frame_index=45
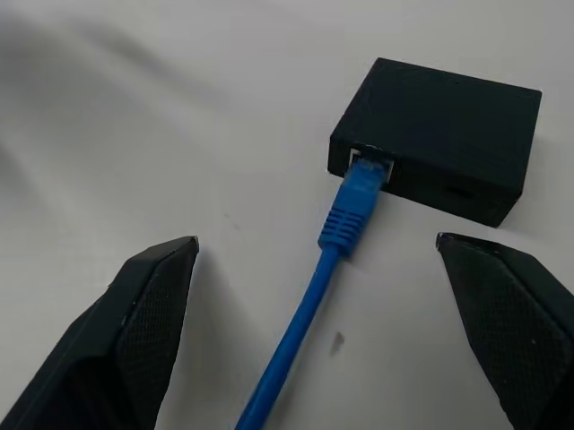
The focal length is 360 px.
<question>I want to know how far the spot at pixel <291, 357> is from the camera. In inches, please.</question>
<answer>3.2 in</answer>
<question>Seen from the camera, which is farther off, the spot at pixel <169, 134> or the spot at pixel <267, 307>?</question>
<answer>the spot at pixel <169, 134></answer>
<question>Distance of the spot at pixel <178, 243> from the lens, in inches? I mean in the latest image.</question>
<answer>3.4 in</answer>
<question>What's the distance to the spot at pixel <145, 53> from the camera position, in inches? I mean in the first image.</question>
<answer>6.9 in</answer>
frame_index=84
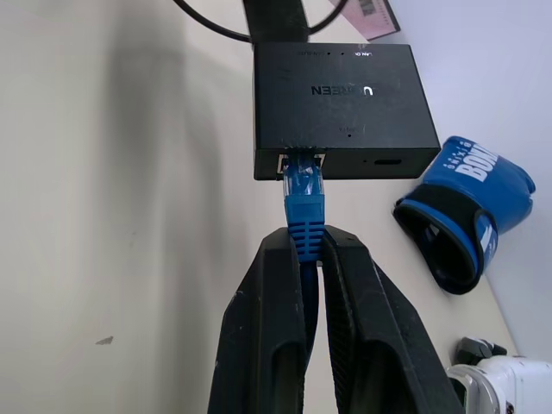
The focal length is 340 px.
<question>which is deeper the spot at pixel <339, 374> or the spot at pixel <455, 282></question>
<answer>the spot at pixel <455, 282></answer>
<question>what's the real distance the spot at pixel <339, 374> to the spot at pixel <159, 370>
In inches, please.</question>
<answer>4.2 in</answer>
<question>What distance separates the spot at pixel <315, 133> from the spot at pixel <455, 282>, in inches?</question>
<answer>15.4 in</answer>
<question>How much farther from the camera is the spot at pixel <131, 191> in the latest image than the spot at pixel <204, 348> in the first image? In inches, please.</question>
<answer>3.2 in</answer>
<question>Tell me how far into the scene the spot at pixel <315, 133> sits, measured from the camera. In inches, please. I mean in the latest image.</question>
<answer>4.0 in</answer>
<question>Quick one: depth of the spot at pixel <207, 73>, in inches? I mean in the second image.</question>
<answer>9.9 in</answer>
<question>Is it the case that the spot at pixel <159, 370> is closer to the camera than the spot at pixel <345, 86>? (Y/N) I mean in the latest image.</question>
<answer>N</answer>
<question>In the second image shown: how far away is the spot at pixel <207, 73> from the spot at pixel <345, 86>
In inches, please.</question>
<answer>6.6 in</answer>
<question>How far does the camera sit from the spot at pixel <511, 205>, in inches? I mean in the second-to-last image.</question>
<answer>3.9 in</answer>
